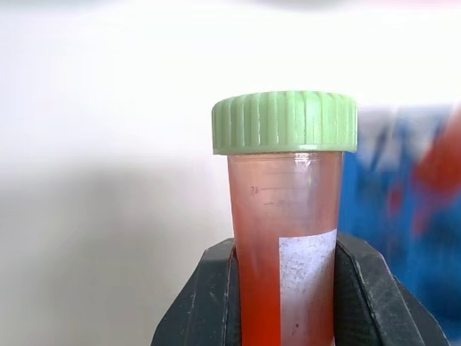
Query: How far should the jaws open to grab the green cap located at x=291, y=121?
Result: 1.1 centimeters
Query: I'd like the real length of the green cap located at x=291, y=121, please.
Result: 3.1 centimeters
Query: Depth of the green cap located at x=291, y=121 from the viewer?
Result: 6.9 centimeters
